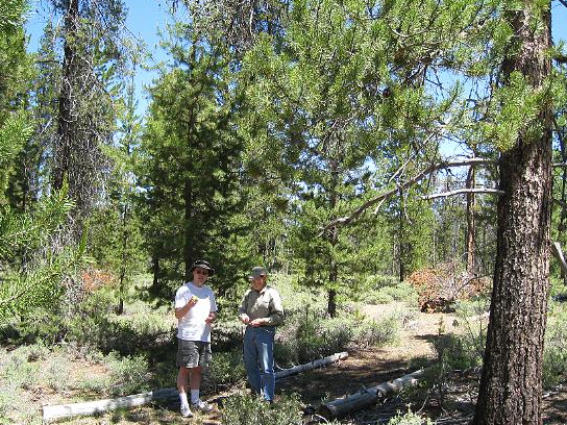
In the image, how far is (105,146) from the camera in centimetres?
1013

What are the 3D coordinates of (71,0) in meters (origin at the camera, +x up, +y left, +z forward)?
(4.38, 4.38, 9.87)

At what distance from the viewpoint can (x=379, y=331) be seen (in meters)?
11.3

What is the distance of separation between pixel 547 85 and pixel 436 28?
986 mm

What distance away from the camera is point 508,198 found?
4.63 meters

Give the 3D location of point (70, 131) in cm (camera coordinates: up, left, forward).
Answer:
(170, 450, 1000)

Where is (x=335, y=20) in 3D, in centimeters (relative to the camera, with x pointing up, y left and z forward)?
(163, -43, 420)

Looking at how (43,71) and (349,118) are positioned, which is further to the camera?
(43,71)

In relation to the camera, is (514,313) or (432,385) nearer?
(514,313)

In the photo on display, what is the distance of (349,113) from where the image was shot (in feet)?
14.2

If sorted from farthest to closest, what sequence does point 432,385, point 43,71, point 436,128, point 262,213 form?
1. point 262,213
2. point 43,71
3. point 432,385
4. point 436,128

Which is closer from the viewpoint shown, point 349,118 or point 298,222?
point 349,118

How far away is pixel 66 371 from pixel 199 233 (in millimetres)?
3618

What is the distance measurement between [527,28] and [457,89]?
1061mm

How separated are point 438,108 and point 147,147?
719 centimetres

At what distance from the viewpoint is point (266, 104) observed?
4.64 meters

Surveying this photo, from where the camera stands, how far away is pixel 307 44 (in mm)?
4305

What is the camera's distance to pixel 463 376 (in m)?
7.15

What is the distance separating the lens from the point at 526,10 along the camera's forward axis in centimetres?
440

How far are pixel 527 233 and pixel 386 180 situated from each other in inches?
53.9

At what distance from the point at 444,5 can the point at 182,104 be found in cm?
703

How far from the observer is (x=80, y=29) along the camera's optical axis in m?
9.77

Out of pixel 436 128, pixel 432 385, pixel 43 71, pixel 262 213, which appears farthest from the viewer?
pixel 262 213
